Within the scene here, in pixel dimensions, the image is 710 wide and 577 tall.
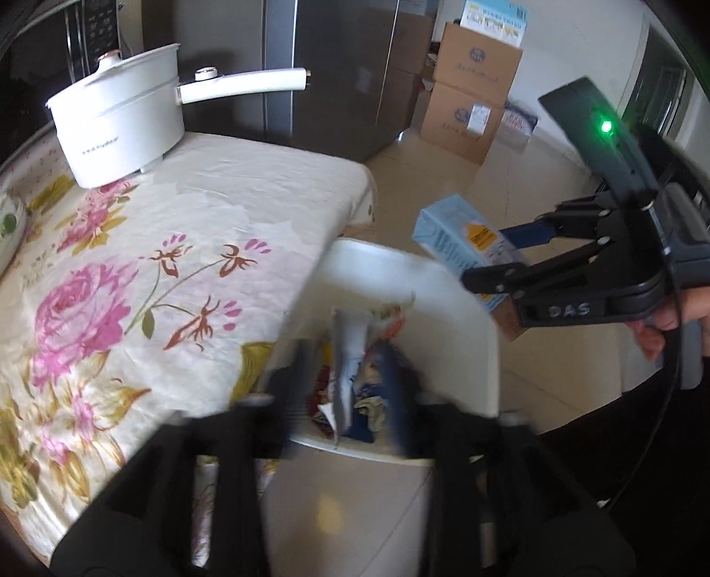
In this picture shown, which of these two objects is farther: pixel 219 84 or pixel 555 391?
pixel 555 391

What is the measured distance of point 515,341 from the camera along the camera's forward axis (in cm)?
55.9

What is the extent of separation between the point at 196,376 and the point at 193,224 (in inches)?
6.15

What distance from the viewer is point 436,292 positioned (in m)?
0.33

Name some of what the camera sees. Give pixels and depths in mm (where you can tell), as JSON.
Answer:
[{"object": "crumpled wrapper", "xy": [349, 354]}, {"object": "white pot", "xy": [120, 129]}, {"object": "white bin", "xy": [453, 310], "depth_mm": 338}, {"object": "bench", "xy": [212, 212], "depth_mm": 253}, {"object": "pale blue milk carton", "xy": [461, 235], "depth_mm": 181}]

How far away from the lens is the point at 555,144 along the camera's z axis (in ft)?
5.46

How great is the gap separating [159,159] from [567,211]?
19.30 inches

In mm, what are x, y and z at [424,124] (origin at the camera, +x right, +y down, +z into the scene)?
(369, -697, 1052)

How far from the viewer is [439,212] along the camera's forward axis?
0.634 feet

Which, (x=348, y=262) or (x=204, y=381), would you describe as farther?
(x=348, y=262)

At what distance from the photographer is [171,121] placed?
0.982 feet

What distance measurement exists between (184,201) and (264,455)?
0.936 feet

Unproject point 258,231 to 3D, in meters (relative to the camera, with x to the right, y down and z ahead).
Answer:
(-0.078, -0.044, 0.241)

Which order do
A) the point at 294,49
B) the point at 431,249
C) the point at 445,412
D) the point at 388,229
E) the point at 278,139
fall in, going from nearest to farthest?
the point at 445,412, the point at 431,249, the point at 294,49, the point at 278,139, the point at 388,229

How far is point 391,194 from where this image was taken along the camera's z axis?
0.80 metres

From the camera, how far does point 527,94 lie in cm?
148.3

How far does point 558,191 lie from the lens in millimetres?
1132

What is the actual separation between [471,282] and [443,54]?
3.771ft
